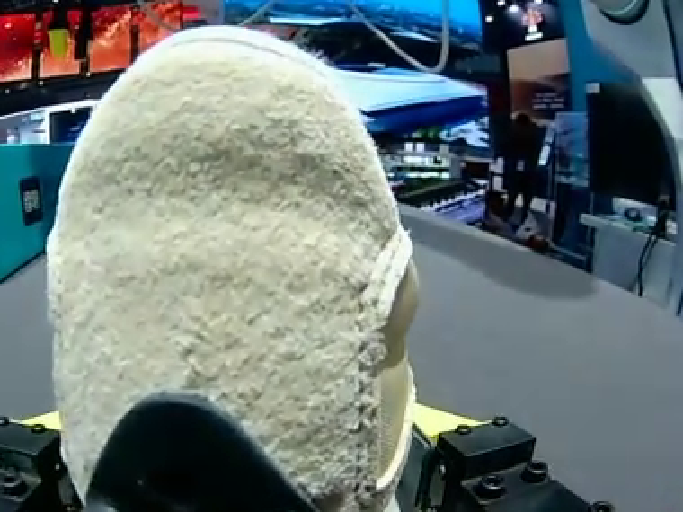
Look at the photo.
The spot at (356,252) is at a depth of 58 mm.
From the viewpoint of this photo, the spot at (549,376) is 179 mm away.
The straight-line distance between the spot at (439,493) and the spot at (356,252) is 58 mm.
